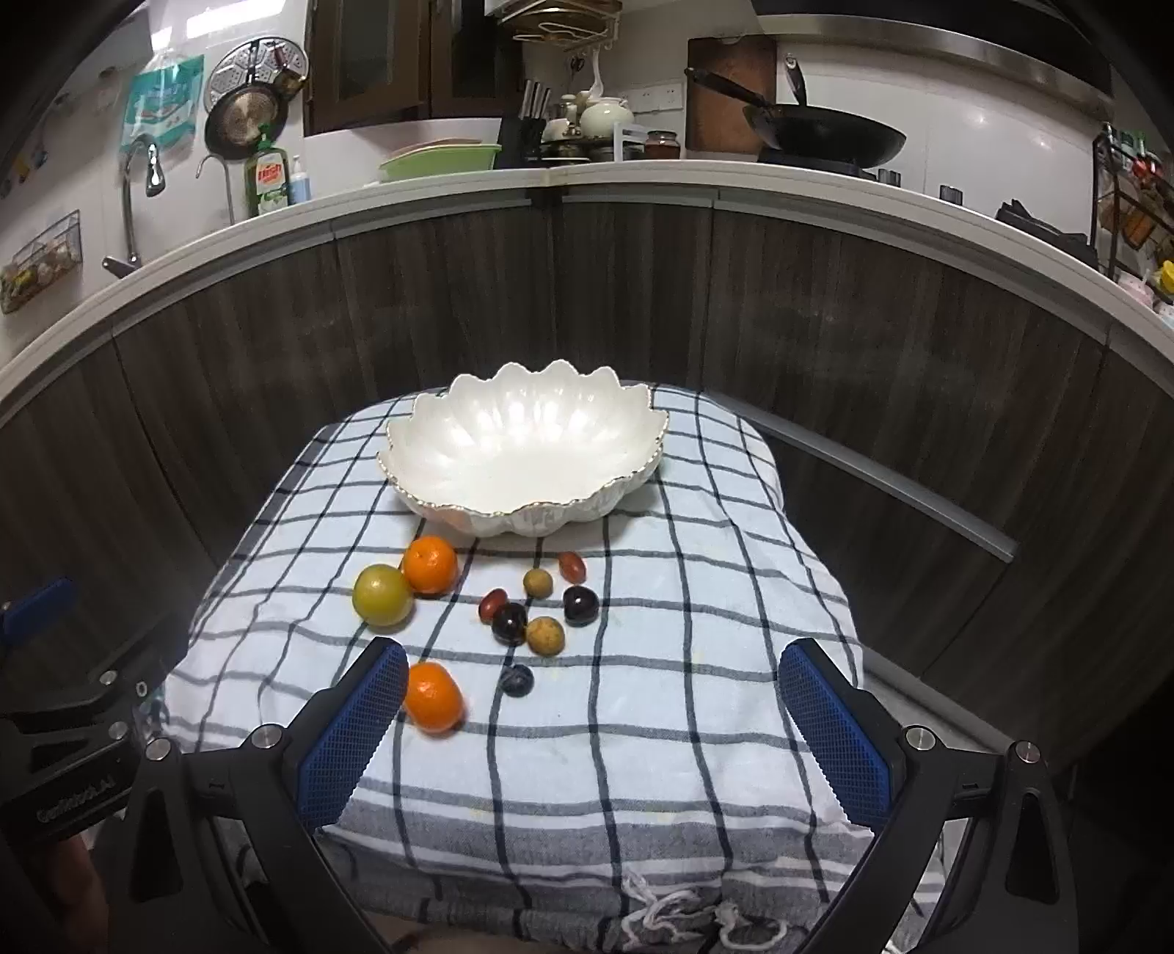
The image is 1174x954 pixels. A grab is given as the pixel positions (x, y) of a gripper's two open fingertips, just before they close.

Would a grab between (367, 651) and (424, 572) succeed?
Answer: No

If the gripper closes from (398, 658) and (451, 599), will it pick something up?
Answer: No

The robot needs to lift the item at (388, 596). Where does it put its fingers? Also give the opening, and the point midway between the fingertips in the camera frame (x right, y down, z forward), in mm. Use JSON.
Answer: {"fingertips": [[349, 627], [425, 587]], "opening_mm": 69, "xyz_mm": [-159, 79, 318]}

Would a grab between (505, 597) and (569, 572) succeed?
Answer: No

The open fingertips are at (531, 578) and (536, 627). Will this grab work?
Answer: No

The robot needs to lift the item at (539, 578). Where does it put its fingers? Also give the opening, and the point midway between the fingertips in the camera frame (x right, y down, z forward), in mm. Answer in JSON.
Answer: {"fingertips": [[536, 564], [539, 610]], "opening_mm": 48, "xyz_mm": [-44, 63, 347]}

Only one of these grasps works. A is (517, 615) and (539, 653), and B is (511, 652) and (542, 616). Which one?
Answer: B

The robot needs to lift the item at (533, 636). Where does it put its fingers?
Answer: [[492, 649], [537, 608]]

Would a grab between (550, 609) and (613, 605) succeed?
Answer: Yes

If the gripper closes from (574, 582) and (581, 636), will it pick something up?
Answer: Yes

